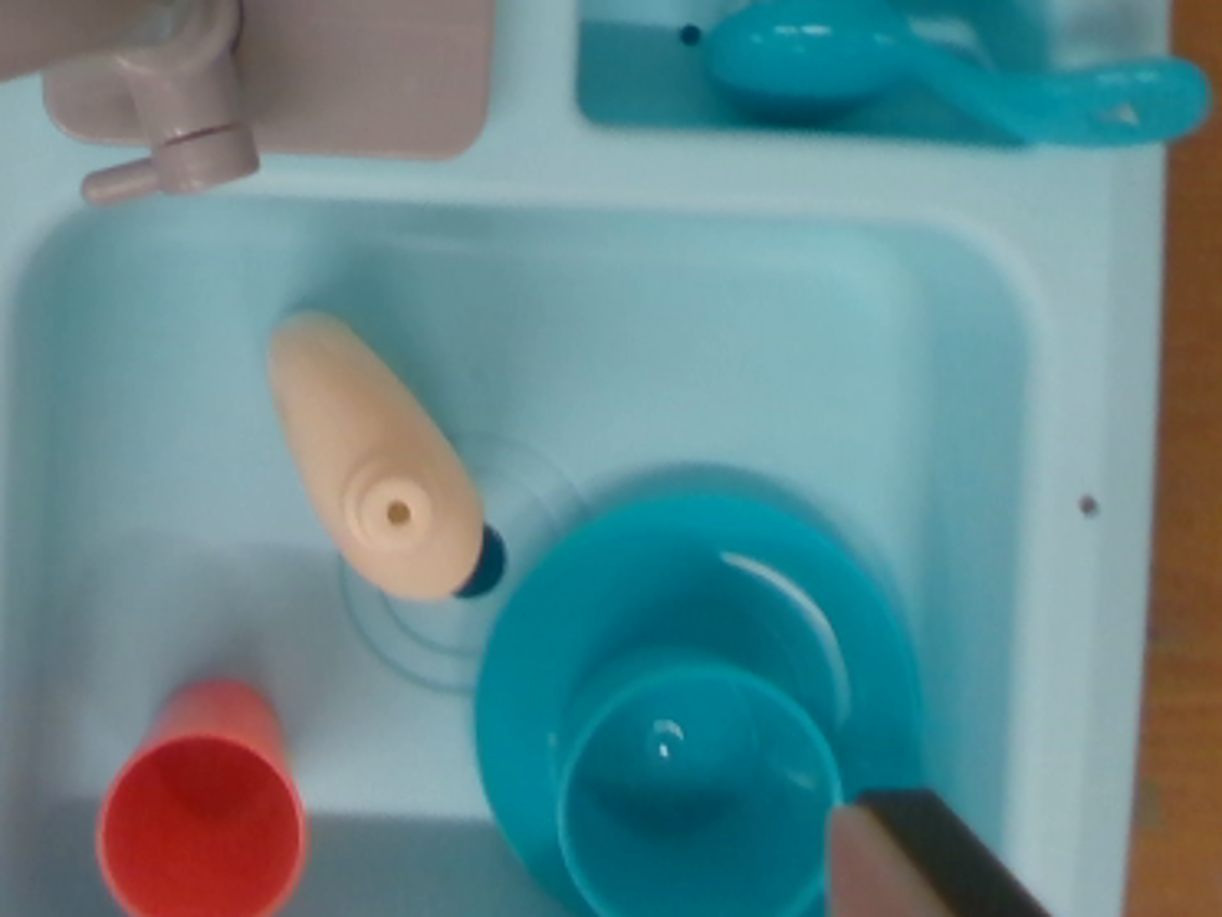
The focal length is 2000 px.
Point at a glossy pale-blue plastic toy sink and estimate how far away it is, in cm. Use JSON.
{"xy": [1065, 340], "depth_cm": 39.0}
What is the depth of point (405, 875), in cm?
43.9
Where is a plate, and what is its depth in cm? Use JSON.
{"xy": [553, 639], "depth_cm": 43.5}
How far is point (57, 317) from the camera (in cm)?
42.7
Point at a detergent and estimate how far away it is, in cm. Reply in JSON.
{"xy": [366, 451], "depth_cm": 36.5}
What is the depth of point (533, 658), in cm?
43.5
